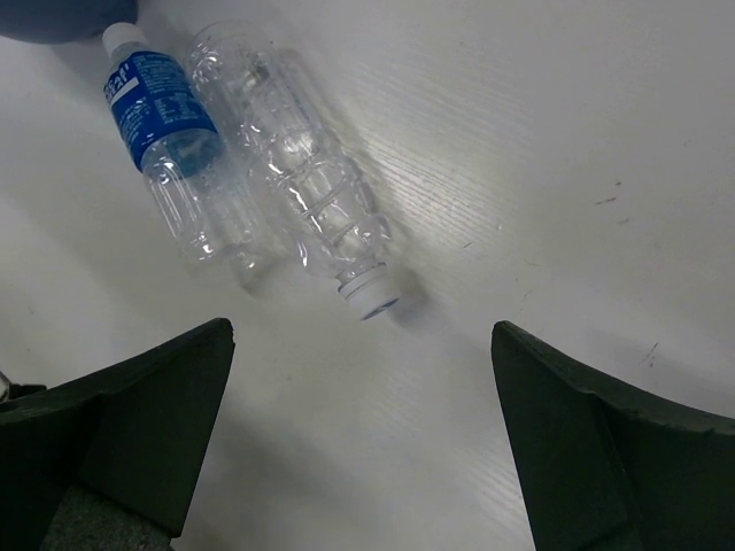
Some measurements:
Compared with the spot at pixel x=77, y=169, is the spot at pixel x=445, y=93 closer to the camera?
Answer:
Yes
Tell me the distance from the viewpoint to the blue-labelled bottle. Measure in centimetres. Not visible? Then just say None.
Answer:
29.8
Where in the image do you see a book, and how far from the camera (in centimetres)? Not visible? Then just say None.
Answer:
None
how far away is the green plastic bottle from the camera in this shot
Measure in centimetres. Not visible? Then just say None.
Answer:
None
Estimate the camera's range to the spot at pixel x=639, y=62. Measure in centimetres.
Answer:
23.8
